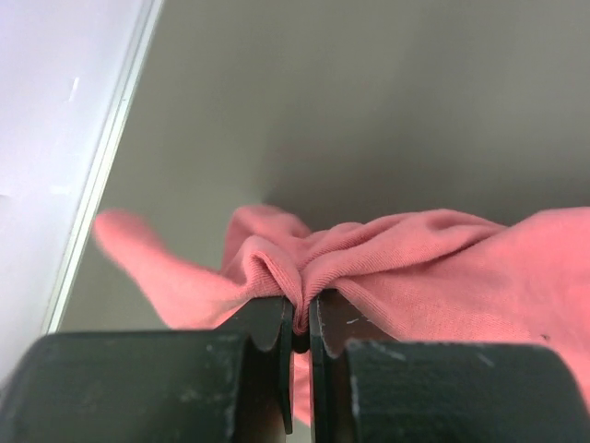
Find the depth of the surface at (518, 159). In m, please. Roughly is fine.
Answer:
Approximately 0.28 metres.
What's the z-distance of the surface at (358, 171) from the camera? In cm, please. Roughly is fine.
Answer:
About 32 centimetres from the camera.
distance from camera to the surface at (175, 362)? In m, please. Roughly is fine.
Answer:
The camera is 0.03 metres from the surface at (175, 362).
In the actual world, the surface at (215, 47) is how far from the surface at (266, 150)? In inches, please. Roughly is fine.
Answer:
Just about 5 inches.
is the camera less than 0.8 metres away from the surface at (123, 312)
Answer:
yes
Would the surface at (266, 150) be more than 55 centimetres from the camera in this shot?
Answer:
no
